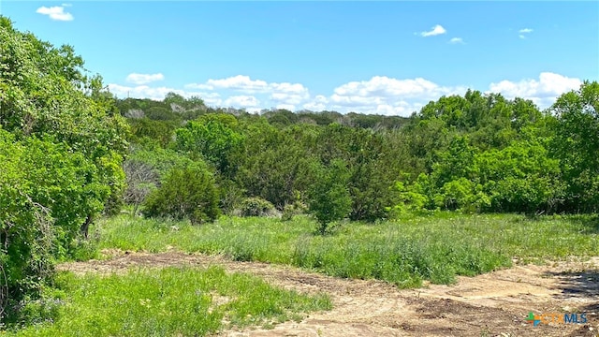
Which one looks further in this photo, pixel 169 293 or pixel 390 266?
pixel 390 266

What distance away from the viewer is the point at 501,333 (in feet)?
27.5

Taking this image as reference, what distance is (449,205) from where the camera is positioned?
3503cm

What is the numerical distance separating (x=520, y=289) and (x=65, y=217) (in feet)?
31.7

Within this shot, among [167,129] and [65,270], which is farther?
[167,129]

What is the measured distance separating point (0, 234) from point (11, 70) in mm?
3576

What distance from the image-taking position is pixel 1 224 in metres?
6.95

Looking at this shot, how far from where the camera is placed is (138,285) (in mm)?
10625

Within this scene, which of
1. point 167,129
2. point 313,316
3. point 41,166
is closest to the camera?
point 41,166

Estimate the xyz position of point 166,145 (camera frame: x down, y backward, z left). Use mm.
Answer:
(-1971, -44469, 11464)

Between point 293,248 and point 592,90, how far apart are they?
15.9 metres

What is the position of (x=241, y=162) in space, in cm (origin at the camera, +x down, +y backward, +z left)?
(-46, -3925, 444)

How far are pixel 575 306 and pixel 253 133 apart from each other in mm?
37238

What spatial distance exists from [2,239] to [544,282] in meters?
11.6

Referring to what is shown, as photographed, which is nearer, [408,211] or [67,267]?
[67,267]

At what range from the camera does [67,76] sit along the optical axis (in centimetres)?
1370

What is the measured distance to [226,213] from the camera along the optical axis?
33.3 meters

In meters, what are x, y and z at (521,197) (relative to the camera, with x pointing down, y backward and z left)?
(1.82, -31.94, -13.72)

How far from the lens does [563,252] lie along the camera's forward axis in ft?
53.5

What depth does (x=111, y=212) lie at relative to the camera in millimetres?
24484

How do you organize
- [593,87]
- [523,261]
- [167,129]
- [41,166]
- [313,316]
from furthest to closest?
[167,129]
[593,87]
[523,261]
[313,316]
[41,166]

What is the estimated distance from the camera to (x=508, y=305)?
10320mm

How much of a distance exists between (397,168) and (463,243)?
947 inches
